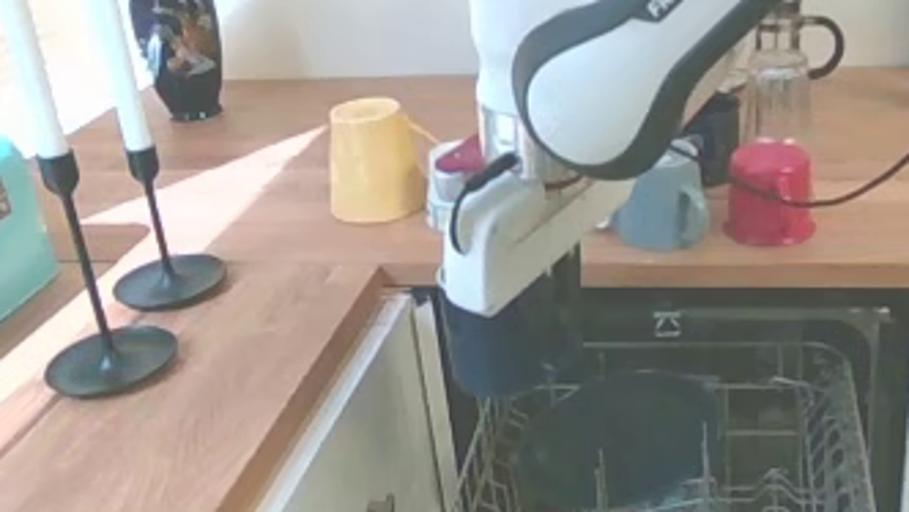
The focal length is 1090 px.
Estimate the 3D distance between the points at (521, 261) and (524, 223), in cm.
2.7
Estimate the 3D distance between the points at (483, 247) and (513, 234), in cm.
3.3
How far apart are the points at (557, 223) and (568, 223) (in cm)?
1.5
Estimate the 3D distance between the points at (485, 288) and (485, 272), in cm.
1.2
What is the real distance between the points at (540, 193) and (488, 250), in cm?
6.1
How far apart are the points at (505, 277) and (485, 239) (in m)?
0.040
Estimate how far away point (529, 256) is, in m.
0.750
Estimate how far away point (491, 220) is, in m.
0.702
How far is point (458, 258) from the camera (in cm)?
71.8
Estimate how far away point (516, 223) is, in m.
0.730
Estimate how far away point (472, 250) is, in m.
0.709
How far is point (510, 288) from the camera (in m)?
0.739
